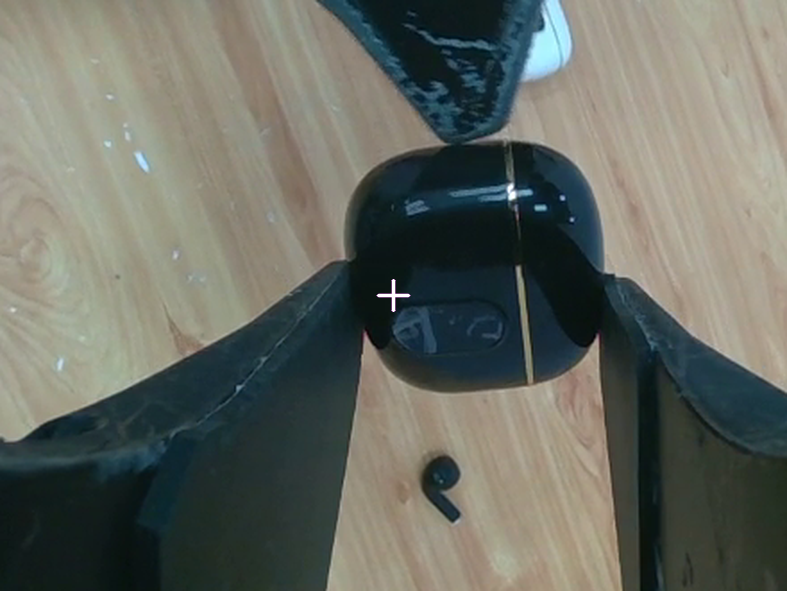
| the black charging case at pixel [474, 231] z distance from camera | 12.3 cm |
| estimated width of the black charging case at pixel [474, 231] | 4.3 cm |
